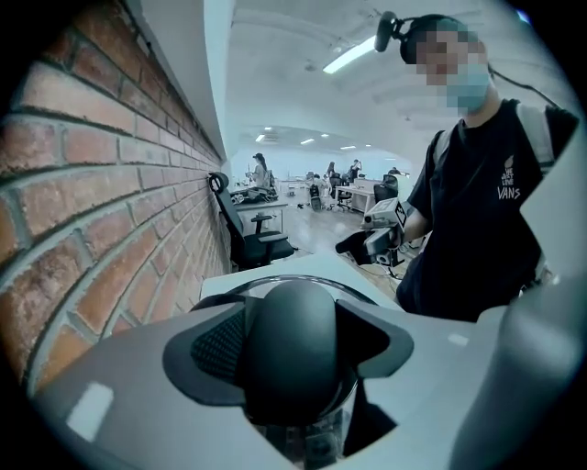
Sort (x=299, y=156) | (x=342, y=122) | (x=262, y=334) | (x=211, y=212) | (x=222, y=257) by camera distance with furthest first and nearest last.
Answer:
1. (x=299, y=156)
2. (x=342, y=122)
3. (x=222, y=257)
4. (x=211, y=212)
5. (x=262, y=334)

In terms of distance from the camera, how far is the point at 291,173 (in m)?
4.59

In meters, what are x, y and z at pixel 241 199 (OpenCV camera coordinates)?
(-0.645, -0.449, 1.655)

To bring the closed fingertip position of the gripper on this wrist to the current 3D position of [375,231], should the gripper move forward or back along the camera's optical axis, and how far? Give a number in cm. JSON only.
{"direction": "forward", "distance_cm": 17.3}

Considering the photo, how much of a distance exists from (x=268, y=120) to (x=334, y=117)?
59.68 inches

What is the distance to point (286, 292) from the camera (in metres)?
0.09

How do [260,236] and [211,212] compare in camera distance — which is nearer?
[211,212]

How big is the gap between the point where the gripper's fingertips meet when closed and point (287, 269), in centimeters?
47.6

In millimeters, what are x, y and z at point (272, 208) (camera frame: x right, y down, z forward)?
(-244, -321, 1654)

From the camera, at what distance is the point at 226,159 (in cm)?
217.8

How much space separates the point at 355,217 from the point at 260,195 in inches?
112.90

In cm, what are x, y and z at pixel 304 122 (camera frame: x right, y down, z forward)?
(25.2, -235.4, 241.4)

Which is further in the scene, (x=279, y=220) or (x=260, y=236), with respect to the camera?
(x=279, y=220)

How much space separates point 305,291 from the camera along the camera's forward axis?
3.42 inches

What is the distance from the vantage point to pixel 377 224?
1.002 ft

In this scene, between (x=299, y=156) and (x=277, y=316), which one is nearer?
(x=277, y=316)

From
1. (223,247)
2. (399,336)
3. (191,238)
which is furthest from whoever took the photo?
(223,247)

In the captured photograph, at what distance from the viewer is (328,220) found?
342.8 cm

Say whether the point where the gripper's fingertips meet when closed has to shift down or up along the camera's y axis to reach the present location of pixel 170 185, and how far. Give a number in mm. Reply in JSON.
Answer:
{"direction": "up", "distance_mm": 203}

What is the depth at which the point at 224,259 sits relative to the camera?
1.18 meters

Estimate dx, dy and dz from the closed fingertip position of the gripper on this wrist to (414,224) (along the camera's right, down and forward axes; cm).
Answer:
(33.9, -8.4, 21.2)

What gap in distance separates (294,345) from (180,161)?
25.45 inches

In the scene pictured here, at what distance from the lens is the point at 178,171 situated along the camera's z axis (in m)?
0.39

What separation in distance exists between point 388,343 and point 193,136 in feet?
3.13

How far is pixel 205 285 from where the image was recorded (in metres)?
0.46

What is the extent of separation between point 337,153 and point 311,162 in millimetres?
1049

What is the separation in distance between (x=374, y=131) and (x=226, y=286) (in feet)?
14.18
